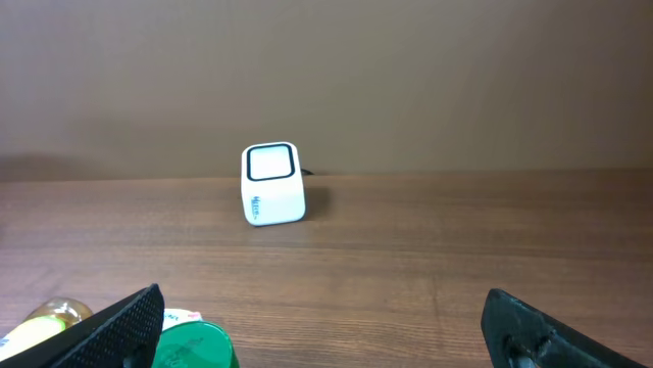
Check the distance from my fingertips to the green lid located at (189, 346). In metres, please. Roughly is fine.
about 0.15 metres
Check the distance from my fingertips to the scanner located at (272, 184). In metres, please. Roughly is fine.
about 0.39 metres
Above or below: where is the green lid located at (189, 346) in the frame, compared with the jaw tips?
below
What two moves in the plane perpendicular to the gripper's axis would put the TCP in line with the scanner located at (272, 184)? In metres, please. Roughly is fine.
left 0.08 metres / down 0.13 metres
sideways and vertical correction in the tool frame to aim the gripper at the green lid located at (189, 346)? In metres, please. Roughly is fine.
left 0.08 metres / down 0.10 metres
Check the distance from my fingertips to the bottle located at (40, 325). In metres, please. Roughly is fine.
about 0.33 metres
